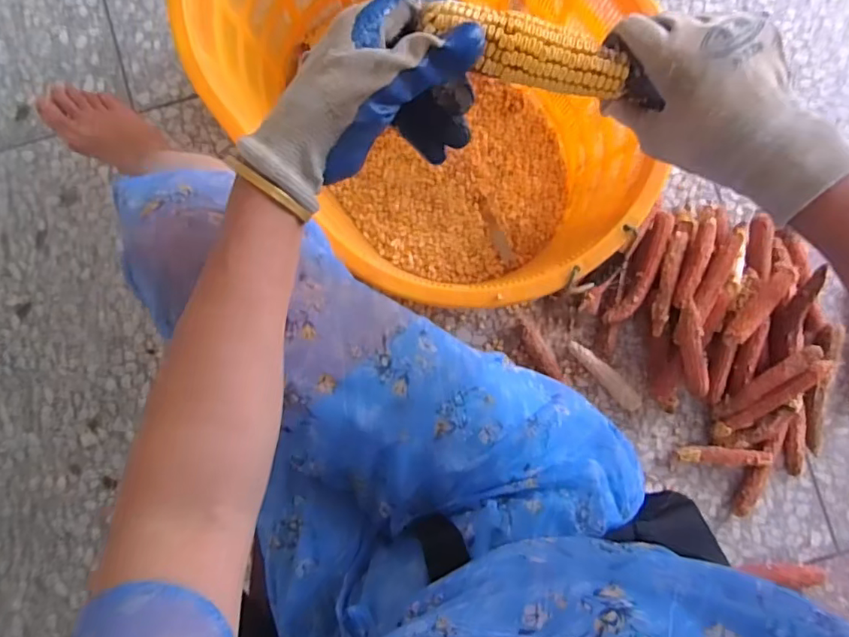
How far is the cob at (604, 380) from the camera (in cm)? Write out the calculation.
Edge pixels: (571, 340), (638, 410)
Physical span ≈ 16.1 cm
Span in the image = √((638 - 571)² + (410 - 340)²) = 97 px
Focal length ≈ 540 px
Distance from the camera = focal length × physical span / span in the image = 540 × 16.1 / 97 = 89.6 cm
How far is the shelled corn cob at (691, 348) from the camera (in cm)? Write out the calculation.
Edge pixels: (687, 299), (699, 398)
Physical span ≈ 15.2 cm
Span in the image = √((699 - 687)² + (398 - 299)²) = 100 px
Distance from the camera = focal length × physical span / span in the image = 540 × 15.2 / 100 = 82.1 cm
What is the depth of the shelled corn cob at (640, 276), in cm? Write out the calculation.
Edge pixels: (672, 214), (615, 323)
Physical span ≈ 20.3 cm
Span in the image = √((672 - 615)² + (323 - 214)²) = 123 px
Distance from the camera = focal length × physical span / span in the image = 540 × 20.3 / 123 = 89.1 cm
